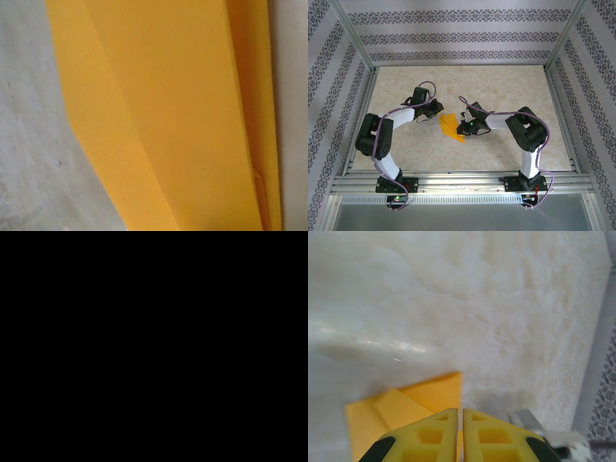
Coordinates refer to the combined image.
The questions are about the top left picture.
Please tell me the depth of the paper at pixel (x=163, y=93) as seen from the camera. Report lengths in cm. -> 8.6 cm
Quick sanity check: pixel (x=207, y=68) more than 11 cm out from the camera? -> no
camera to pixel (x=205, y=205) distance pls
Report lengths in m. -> 0.083 m
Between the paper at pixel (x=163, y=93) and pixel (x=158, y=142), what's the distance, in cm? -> 1.4 cm
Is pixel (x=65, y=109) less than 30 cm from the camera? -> yes
